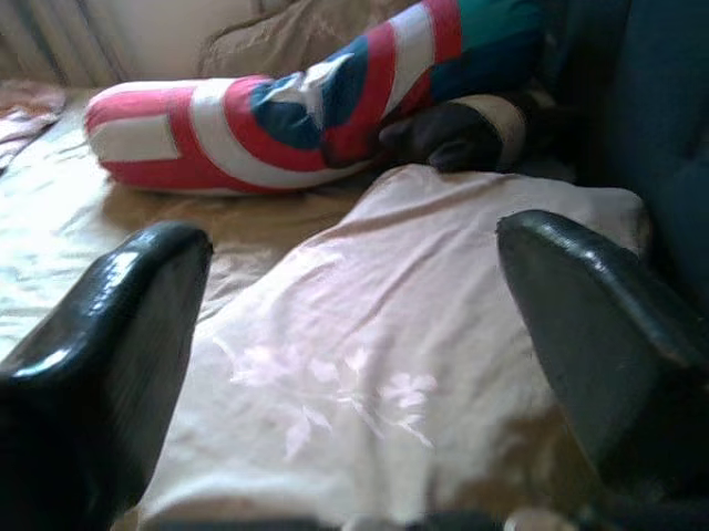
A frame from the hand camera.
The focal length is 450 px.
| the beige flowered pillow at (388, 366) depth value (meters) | 0.37 |
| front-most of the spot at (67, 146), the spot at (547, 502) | spot at (547, 502) |
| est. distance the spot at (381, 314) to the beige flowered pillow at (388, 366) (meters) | 0.07 |
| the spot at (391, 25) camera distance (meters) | 0.72 |
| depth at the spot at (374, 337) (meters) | 0.40 |
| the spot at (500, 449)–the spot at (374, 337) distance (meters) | 0.14 |
